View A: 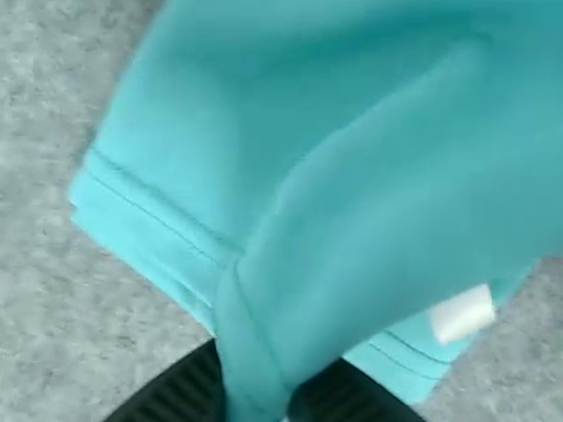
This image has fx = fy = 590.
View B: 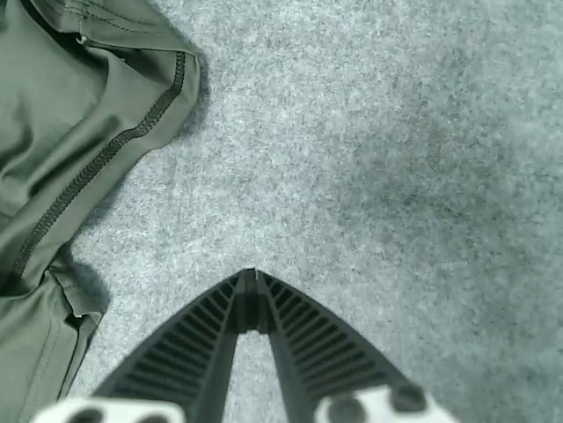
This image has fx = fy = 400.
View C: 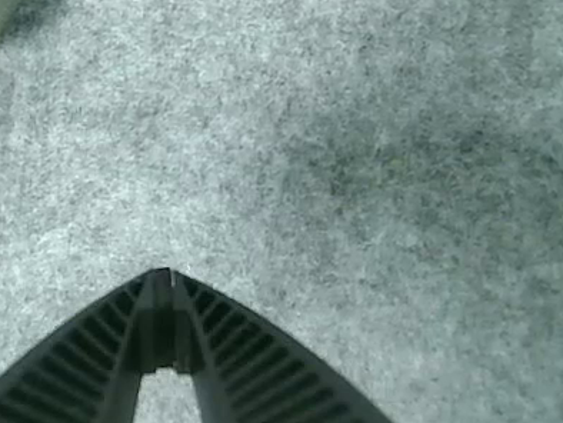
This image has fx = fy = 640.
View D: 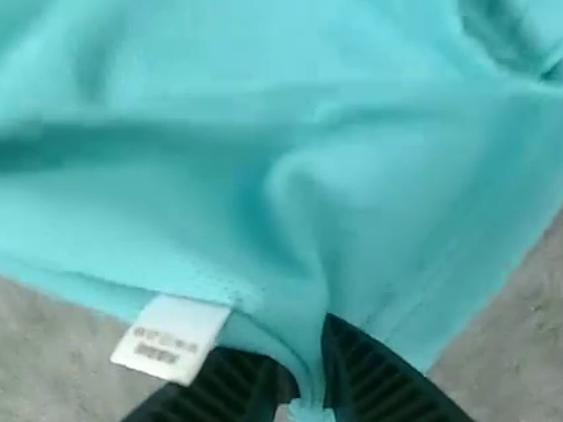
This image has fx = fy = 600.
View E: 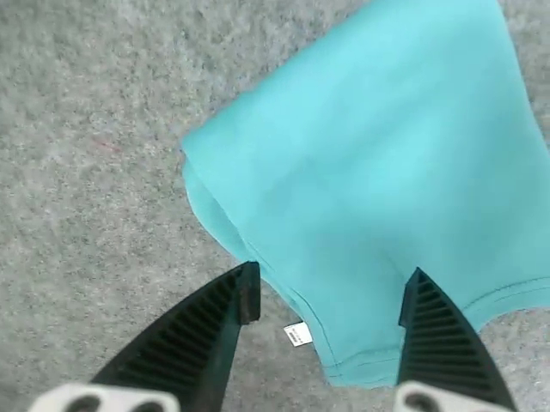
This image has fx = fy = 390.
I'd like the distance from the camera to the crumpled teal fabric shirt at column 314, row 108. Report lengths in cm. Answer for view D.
14.8cm.
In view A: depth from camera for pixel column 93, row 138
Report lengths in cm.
19.9cm.
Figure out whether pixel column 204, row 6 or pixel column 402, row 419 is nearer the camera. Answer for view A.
Pixel column 402, row 419.
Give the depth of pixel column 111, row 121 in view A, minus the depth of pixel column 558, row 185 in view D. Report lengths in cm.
3.7cm.
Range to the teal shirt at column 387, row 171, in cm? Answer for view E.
17.7cm.
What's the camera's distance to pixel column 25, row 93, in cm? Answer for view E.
16.9cm.
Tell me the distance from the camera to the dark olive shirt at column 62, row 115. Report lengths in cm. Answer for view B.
20.8cm.
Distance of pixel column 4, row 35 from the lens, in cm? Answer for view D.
15.2cm.
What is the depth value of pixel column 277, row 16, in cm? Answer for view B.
22.4cm.
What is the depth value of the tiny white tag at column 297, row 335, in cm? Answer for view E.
23.1cm.
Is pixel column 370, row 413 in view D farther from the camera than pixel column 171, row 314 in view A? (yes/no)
No.
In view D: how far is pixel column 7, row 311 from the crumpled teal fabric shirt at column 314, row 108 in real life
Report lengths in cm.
11.7cm.
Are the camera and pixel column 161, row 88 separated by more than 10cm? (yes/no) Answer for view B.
Yes.
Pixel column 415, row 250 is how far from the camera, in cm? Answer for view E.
19.5cm.
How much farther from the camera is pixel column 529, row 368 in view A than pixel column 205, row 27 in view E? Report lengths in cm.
3.1cm.
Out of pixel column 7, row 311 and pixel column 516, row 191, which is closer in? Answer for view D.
Pixel column 516, row 191.
